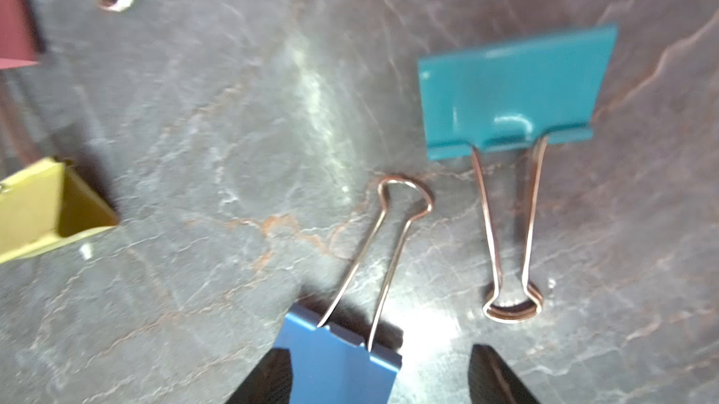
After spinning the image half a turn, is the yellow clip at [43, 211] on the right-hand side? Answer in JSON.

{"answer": "yes"}

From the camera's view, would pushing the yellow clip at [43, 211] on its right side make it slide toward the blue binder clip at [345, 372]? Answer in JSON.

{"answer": "no"}

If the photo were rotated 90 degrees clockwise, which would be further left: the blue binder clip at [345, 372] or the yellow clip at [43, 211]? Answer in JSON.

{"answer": "the blue binder clip"}

